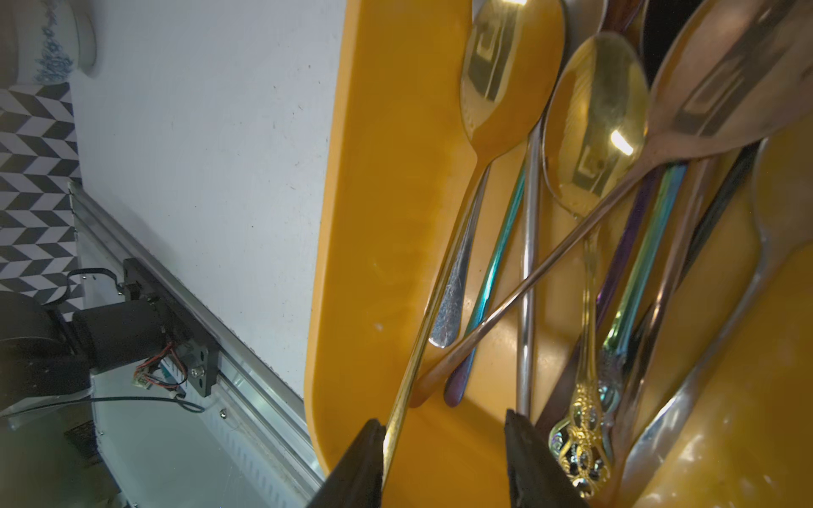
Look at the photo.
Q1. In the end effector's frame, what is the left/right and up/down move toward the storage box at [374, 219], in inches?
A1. 1.0 inches to the left, 1.9 inches up

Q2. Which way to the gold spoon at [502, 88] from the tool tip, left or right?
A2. Right

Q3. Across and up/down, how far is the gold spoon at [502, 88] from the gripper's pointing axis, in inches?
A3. 1.0 inches to the right, 3.7 inches up

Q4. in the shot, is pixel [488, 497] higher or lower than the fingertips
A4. Lower

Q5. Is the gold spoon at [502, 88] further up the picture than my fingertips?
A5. Yes

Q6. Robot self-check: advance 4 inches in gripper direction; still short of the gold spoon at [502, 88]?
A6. No

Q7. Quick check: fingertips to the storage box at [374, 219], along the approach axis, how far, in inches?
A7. 2.1 inches

